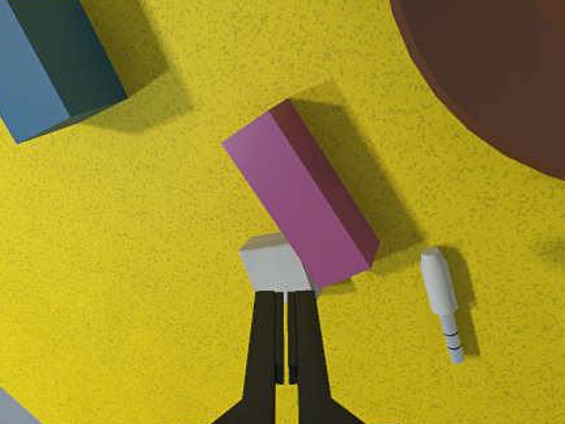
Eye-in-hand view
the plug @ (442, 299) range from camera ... 20 centimeters.
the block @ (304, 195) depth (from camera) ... 19 centimeters.
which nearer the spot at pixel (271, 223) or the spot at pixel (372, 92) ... The spot at pixel (372, 92).
